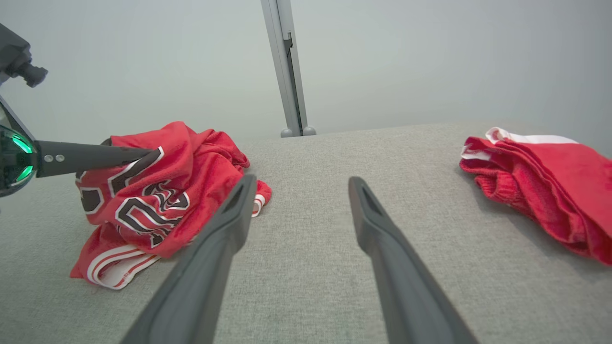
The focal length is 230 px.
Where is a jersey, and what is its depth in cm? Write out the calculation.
Position in the image: (157, 191)
Edge pixels: (74, 277), (197, 132)
Size in pixels = √((197 − 74)² + (277 − 132)²) = 190 px
Physical size ≈ 17.5 cm
Depth = focal length × physical size ÷ size in pixels = 230 × 17.5 ÷ 190 = 21.2 cm
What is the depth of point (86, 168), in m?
0.167
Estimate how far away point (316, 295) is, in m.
0.179
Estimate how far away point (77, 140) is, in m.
0.814
